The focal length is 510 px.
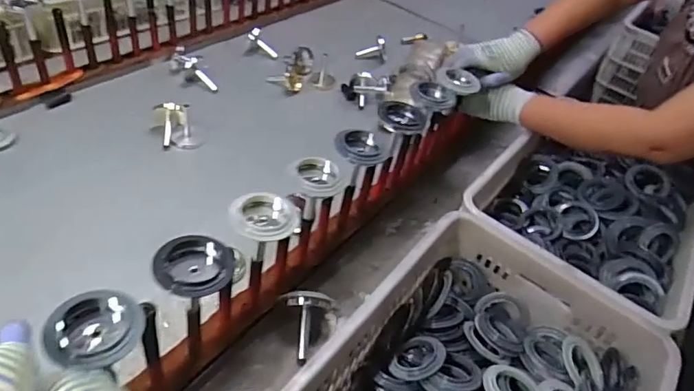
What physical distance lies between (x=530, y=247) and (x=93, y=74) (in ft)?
2.844

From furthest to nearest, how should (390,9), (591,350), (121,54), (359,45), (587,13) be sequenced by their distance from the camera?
(390,9) > (359,45) > (121,54) > (587,13) > (591,350)

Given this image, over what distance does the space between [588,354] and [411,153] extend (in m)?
0.417

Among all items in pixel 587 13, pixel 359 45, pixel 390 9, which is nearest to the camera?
pixel 587 13

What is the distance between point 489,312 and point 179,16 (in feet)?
3.120

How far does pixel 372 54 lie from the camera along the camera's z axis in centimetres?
126.4

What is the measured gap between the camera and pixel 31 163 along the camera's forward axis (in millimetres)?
849

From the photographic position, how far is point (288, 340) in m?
0.683

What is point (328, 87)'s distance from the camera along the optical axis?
1148 millimetres

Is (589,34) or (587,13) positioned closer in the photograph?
(587,13)

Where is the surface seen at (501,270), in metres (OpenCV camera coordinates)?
(0.238, 0.116, 0.777)

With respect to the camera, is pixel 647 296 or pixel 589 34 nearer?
pixel 647 296

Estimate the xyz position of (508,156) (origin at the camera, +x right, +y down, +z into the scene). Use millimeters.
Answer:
(289, -69, 904)

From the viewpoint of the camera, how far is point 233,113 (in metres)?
1.019

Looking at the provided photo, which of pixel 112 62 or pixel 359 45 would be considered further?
pixel 359 45

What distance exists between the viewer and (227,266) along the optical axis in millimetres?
531

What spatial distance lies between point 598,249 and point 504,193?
0.198 m

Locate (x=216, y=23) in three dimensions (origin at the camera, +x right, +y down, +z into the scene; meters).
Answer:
(-0.325, -0.429, 1.260)

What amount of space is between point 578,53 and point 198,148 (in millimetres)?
1179

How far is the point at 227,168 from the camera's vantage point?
37.36 inches

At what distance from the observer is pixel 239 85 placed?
3.565ft

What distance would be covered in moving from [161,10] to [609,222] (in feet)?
3.369

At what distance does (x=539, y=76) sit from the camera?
52.68 inches
